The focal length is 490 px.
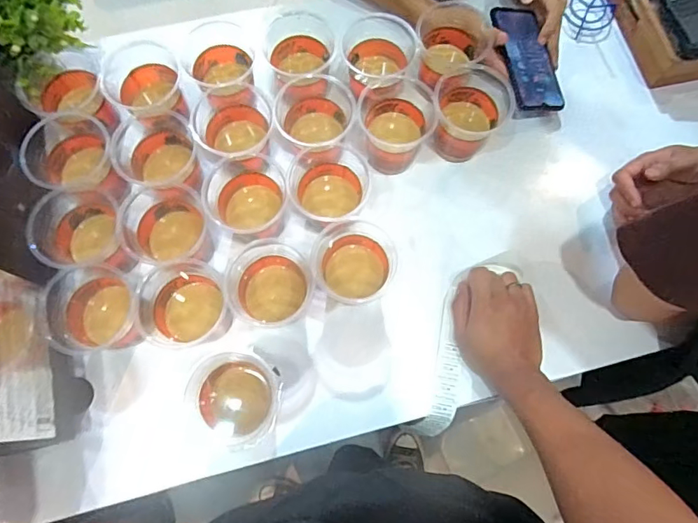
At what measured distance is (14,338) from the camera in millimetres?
442

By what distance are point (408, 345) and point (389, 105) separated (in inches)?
11.55

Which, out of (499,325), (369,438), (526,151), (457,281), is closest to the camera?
(499,325)

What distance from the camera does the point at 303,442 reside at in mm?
544

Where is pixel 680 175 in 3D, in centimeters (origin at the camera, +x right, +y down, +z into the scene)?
(38.1, -9.9, 55.2)

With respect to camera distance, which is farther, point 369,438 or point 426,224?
point 369,438

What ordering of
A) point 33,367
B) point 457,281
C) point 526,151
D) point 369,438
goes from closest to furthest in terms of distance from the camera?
point 33,367 < point 457,281 < point 526,151 < point 369,438

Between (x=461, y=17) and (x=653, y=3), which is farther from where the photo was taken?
(x=653, y=3)

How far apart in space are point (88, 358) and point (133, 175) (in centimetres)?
21.7

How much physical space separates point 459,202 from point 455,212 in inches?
0.59

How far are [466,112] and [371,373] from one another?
346 millimetres

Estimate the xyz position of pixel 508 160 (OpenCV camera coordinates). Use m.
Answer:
(0.214, -0.135, 0.648)

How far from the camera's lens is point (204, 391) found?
0.499 metres

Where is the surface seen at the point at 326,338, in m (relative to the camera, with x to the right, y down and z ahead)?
(-0.026, 0.091, 0.580)

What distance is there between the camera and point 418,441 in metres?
1.338

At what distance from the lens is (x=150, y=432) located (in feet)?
1.800

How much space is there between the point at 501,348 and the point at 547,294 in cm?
12.8

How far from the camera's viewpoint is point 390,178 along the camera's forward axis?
637 mm

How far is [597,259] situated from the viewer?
1.963ft

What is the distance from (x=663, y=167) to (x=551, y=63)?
0.679 feet

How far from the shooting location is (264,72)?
595mm

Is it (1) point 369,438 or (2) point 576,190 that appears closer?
(2) point 576,190

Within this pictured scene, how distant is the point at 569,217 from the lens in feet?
2.059
